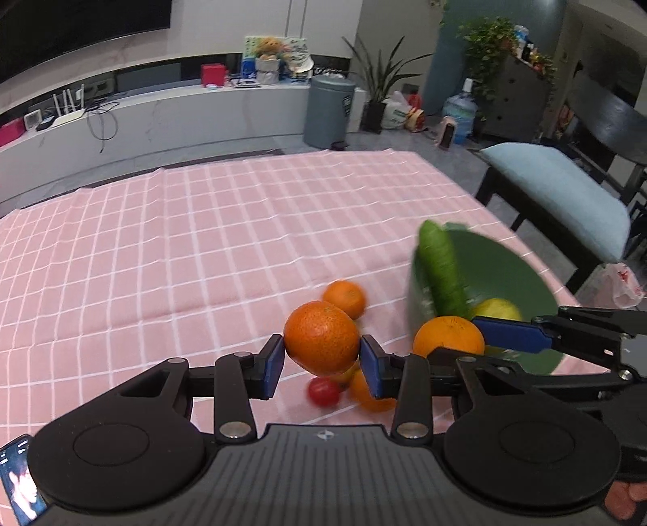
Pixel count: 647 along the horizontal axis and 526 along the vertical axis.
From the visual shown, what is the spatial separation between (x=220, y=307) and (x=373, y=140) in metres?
1.821

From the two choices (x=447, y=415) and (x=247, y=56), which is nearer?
(x=447, y=415)

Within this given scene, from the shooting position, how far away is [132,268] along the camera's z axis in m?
0.317

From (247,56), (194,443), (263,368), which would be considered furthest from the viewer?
(247,56)

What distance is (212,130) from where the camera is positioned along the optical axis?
1.430 m

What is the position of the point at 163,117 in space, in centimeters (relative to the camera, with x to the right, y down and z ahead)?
(-82.2, -77.4, 124.5)

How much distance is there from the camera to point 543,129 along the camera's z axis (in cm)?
250.9

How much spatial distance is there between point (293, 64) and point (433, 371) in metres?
1.895

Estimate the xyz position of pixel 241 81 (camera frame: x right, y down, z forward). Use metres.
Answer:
(-0.480, -1.077, 1.445)

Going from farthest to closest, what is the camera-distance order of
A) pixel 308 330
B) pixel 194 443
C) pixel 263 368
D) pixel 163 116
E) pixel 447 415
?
pixel 163 116
pixel 447 415
pixel 308 330
pixel 263 368
pixel 194 443

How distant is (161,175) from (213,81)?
1.283 m

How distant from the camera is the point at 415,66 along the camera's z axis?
1884 millimetres

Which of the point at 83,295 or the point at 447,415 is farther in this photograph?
the point at 83,295

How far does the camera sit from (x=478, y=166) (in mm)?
1874

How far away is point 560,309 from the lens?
151 mm

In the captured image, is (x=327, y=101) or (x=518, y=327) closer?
(x=518, y=327)

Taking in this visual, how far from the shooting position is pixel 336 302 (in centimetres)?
28.9

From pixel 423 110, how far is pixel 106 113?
7.620 ft

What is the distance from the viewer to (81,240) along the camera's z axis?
33.4 cm

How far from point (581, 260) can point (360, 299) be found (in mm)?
602

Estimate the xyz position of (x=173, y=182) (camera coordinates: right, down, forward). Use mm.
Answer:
(-259, -149, 457)

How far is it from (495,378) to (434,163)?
1.916 metres

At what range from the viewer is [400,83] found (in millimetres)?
1993
